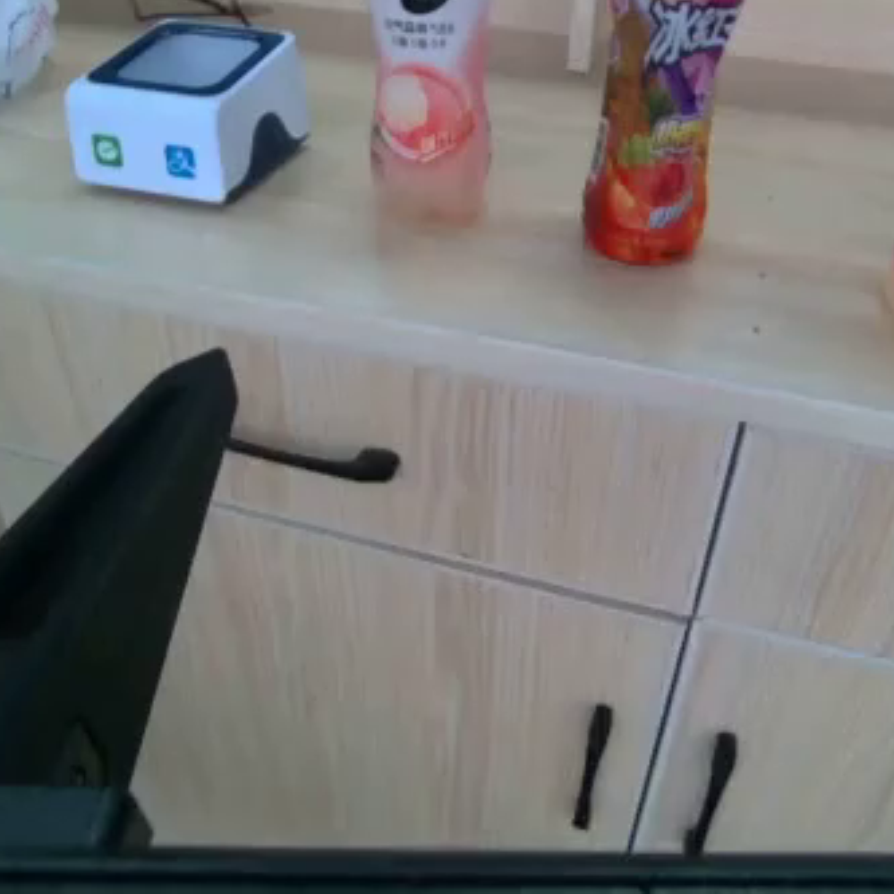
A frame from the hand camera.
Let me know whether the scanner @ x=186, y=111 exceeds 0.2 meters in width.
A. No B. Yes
A
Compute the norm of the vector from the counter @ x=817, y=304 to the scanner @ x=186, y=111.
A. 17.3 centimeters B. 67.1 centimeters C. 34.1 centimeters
C
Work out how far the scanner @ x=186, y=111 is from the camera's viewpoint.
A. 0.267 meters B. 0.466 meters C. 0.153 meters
B
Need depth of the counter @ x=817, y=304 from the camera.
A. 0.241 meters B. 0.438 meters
B
